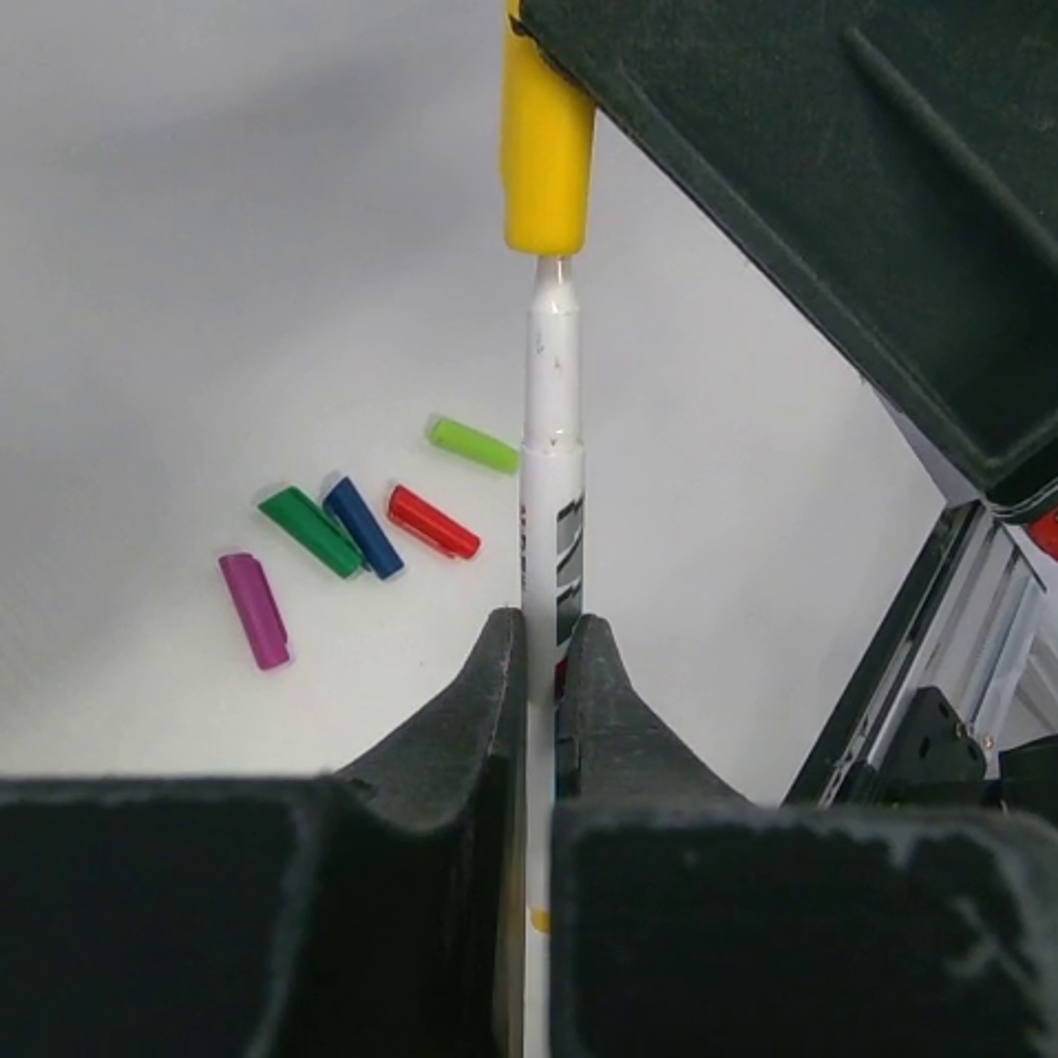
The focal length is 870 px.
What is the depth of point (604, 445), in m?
0.435
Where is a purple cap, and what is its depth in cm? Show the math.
Pixel: (259, 617)
Edges: (236, 554), (278, 665)
Size in the image = √((278 − 236)² + (665 − 554)²) = 119 px
Physical size ≈ 4.2 cm
Depth = focal length × physical size / size in the image = 870 × 4.2 / 119 = 30.7 cm
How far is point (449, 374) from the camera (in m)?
0.389
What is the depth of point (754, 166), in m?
0.099
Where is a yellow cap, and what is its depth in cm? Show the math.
Pixel: (544, 135)
Edges: (502, 125), (593, 129)
Size in the image = √((593 − 502)² + (129 − 125)²) = 91 px
Physical size ≈ 1.1 cm
Depth = focal length × physical size / size in the image = 870 × 1.1 / 91 = 10.5 cm
